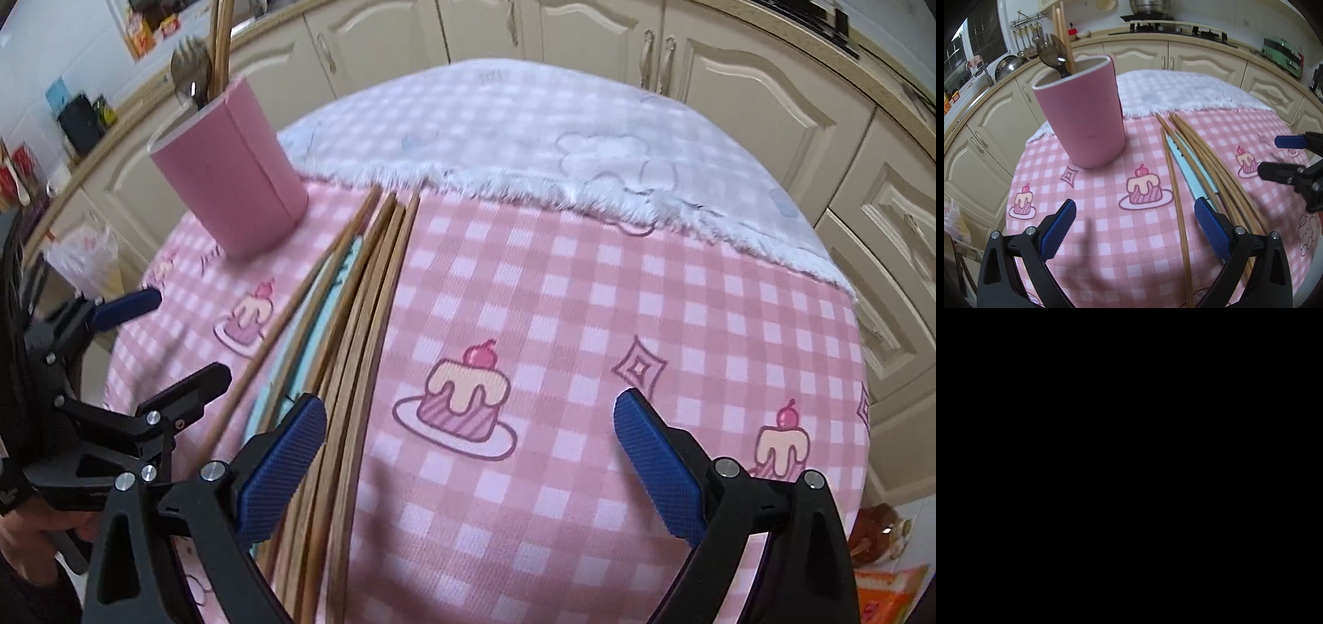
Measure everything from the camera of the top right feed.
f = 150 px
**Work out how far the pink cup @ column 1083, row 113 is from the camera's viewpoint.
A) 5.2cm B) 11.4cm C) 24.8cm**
B

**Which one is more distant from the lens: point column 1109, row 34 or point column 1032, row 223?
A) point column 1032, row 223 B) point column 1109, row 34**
B

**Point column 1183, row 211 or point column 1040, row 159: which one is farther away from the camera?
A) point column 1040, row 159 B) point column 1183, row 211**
A

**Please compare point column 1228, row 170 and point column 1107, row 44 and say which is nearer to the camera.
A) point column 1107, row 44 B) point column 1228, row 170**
B

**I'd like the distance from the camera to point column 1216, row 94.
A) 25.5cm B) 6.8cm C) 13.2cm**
A

